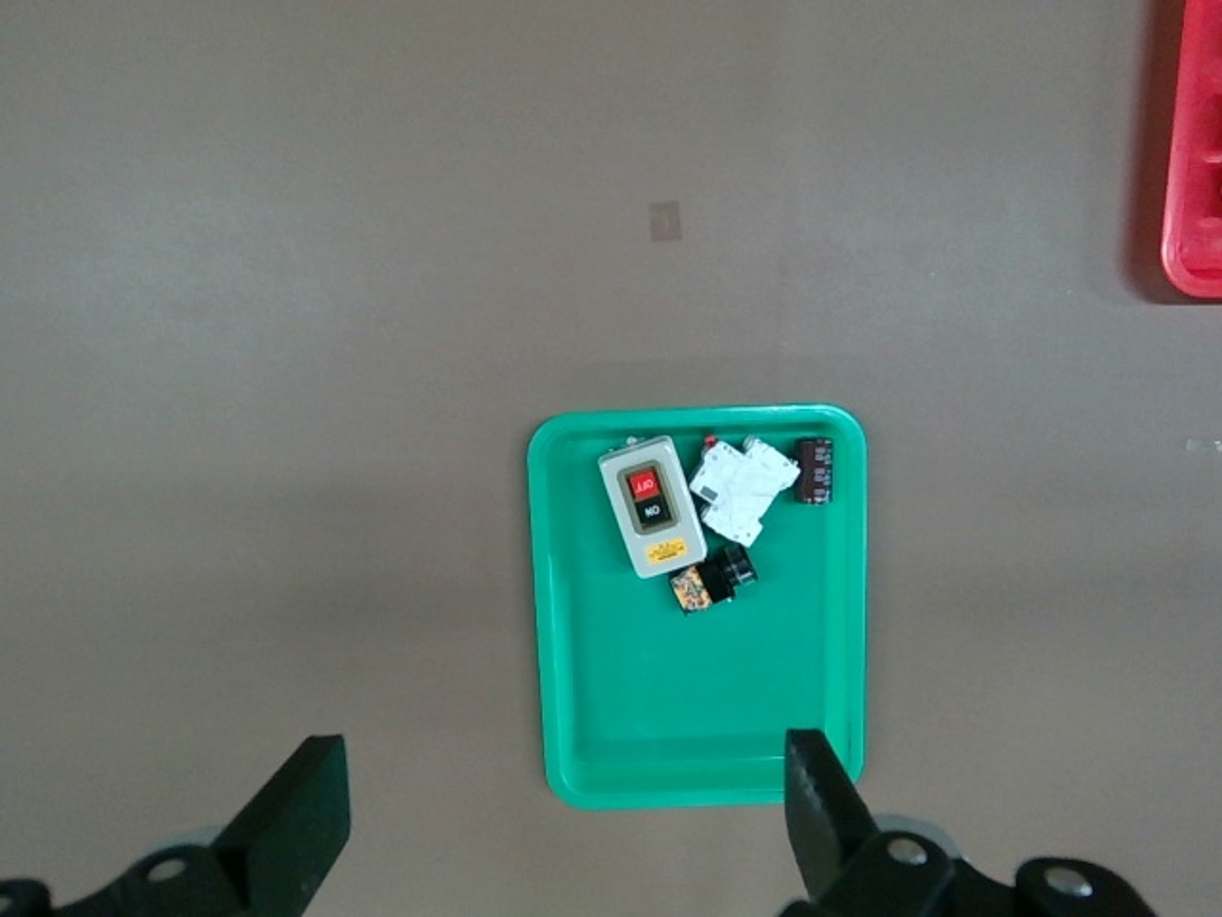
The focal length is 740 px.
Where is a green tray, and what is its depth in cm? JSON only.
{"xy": [673, 707], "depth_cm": 63.2}
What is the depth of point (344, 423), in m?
0.597
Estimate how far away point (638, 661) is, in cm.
62.5
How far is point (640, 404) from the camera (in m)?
0.593
